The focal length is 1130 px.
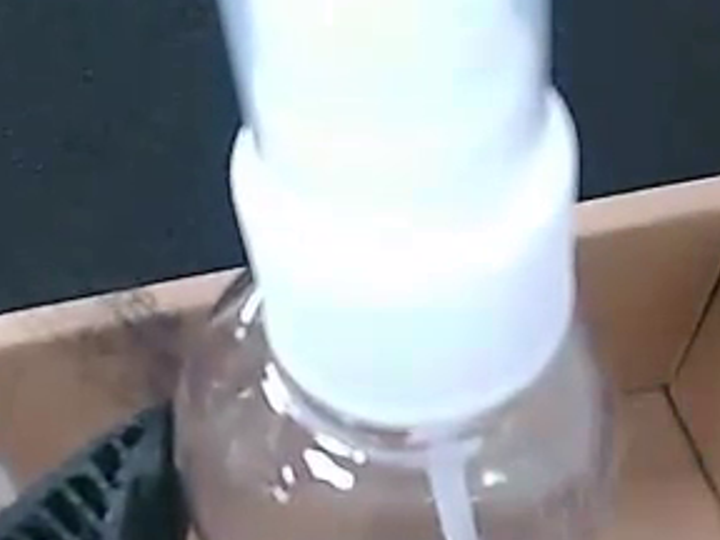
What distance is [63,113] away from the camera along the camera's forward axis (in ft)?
0.71

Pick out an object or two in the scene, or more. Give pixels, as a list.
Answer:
- capped bottle [393, 483]

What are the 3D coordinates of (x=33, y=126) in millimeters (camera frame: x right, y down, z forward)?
(-62, -27, 214)

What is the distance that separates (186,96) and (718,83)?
10.6cm

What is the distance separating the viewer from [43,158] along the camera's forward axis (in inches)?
8.27

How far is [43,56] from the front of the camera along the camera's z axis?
22.2 cm

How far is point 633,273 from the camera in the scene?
164 mm

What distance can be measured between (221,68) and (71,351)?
93 mm

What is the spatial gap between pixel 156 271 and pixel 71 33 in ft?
0.19

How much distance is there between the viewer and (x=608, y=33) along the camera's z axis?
0.781ft

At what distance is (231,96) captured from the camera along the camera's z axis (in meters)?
0.22

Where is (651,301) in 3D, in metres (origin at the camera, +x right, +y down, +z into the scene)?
(0.043, 0.005, 0.170)

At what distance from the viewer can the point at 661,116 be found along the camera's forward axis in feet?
0.74

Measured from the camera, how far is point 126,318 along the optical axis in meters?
0.14
